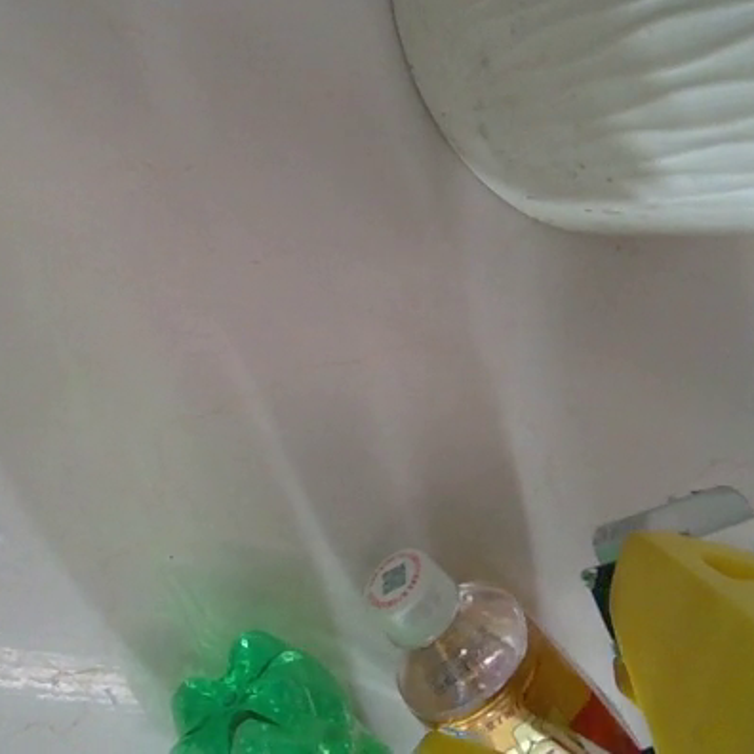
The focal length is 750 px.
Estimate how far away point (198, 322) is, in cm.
27.3
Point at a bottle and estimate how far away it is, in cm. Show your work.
Location: (469, 640)
Opposite edges: (400, 692), (540, 633)
Span in pixels = √((540 - 400)² + (692 - 633)²) = 152 px
Physical span ≈ 5.6 cm
Distance = focal length · physical span / span in pixels = 750 · 5.6 / 152 = 27.6 cm
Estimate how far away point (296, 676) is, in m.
0.25
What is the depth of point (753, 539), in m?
0.39
